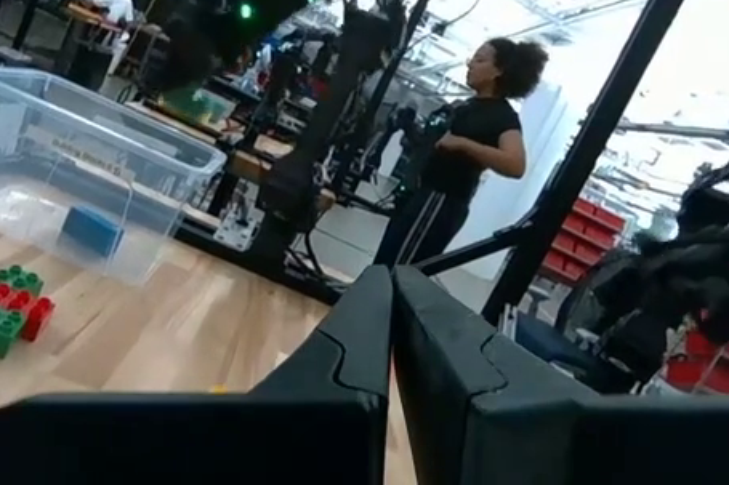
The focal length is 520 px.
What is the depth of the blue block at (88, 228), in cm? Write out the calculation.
Real span ≈ 5.8 cm
Endpoints: (66, 217), (117, 243)
Span in pixels = √((117 − 66)² + (243 − 217)²) = 57 px
Distance = focal length × real span / span in pixels = 520 × 5.8 / 57 = 52.9 cm
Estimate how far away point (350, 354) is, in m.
0.067
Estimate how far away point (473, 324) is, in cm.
7.7
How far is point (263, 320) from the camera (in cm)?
62.4
